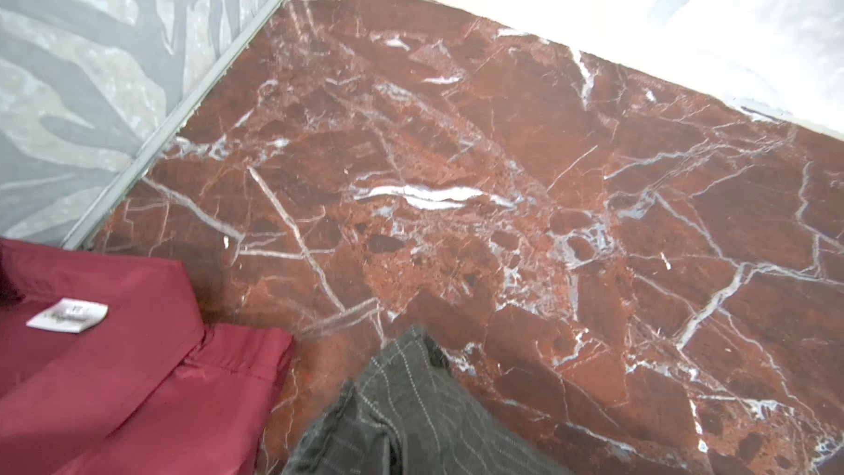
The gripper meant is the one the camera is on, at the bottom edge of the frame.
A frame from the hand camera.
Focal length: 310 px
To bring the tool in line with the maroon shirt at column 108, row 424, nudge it left.
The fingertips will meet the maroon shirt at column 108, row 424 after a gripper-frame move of 15.8 cm left, 5.8 cm down and 6.1 cm forward.
